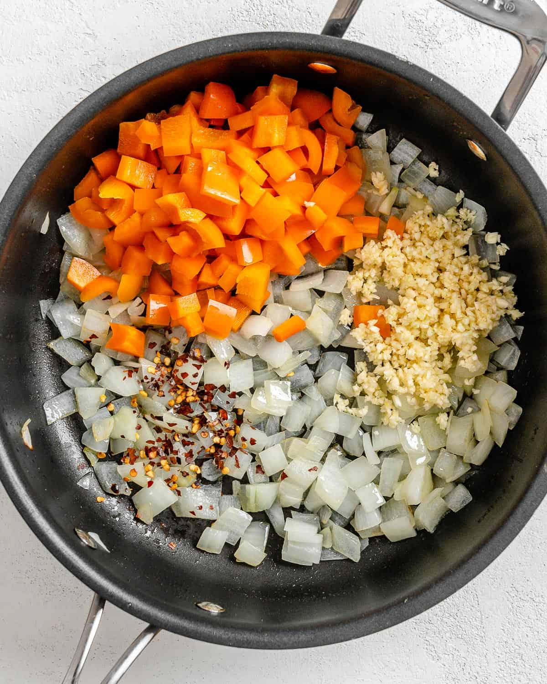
The minced garlic @ (425, 310) and point (477, 267) sit about 0.036 metres from each other.
The camera is separated from the minced garlic @ (425, 310) by 0.398 metres.
From the lens, the orange bell pepper piece @ (312, 150) is about 0.395 metres away.
The depth of point (231, 494) is 0.431 metres.
Looking through the camera, point (340, 116) is about 0.403 metres away.
Measured from the camera, point (412, 470) is 0.416 metres away.
From where the picture was taken, point (477, 267) is about 0.405 metres away.
